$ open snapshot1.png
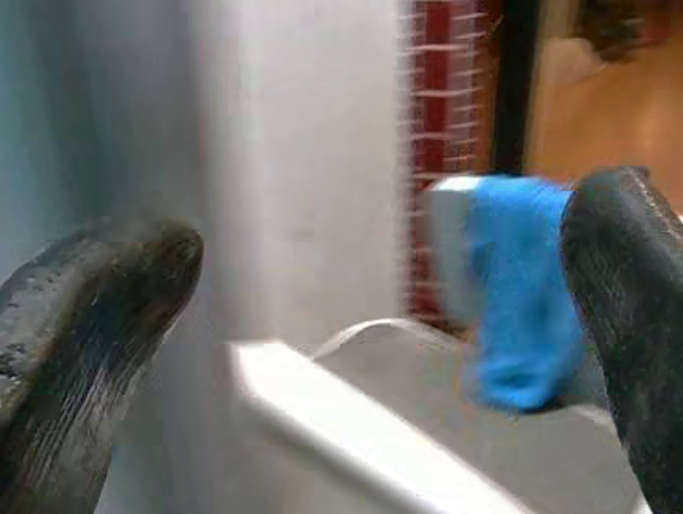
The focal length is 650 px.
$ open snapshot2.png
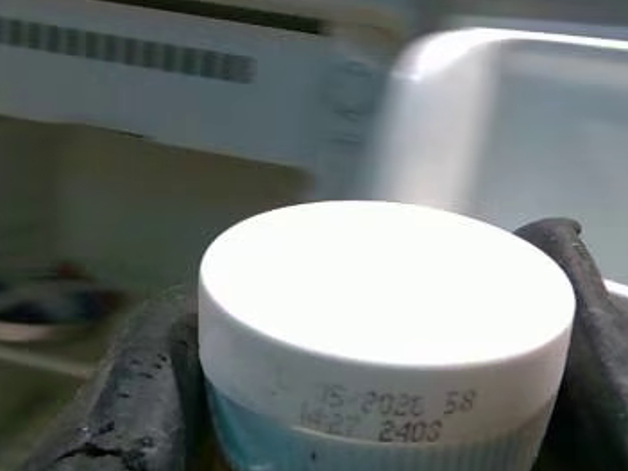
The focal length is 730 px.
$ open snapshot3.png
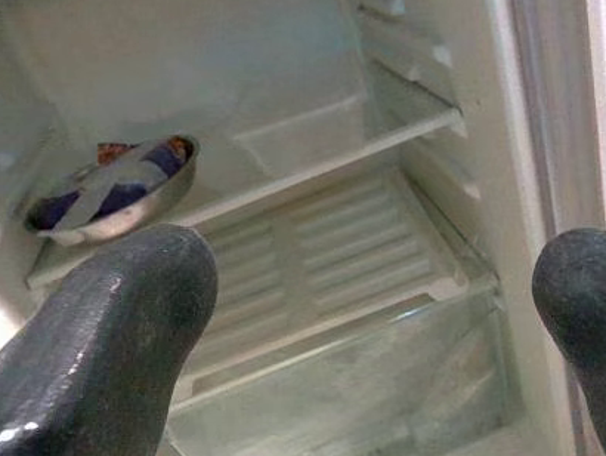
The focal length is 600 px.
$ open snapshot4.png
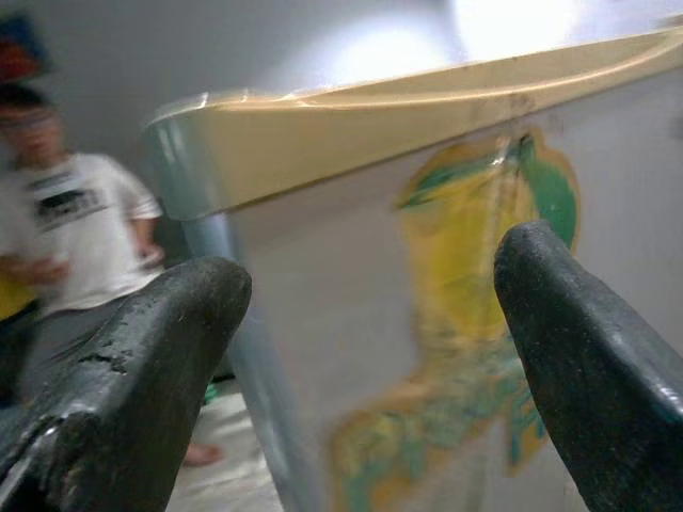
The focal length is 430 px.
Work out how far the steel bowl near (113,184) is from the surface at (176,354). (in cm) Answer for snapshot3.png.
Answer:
Approx. 44.1 centimetres
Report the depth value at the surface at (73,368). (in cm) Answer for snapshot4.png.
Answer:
Approx. 6.1 centimetres
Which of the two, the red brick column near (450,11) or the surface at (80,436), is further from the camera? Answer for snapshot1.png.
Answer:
The red brick column near (450,11)
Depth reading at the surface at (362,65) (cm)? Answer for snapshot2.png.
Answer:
Approx. 47.6 centimetres
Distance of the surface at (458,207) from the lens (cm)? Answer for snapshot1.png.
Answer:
Approx. 66.8 centimetres
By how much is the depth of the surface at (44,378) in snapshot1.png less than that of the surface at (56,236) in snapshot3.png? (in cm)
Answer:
41.7 centimetres
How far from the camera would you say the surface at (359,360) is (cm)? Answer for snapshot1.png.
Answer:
Approx. 76.7 centimetres
